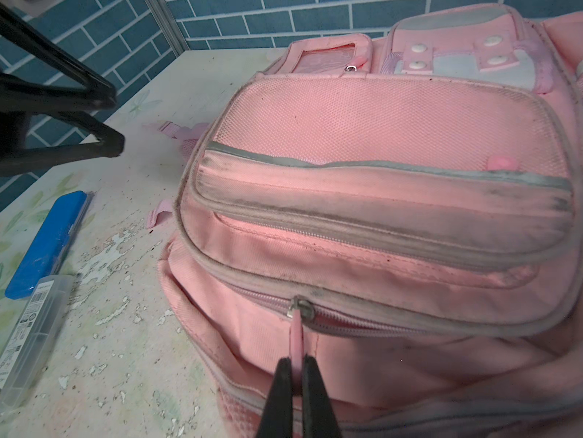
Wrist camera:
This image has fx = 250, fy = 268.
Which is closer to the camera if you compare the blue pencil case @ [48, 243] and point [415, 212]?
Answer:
point [415, 212]
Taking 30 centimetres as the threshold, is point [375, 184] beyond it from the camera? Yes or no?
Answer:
no
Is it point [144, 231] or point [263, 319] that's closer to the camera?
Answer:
point [263, 319]
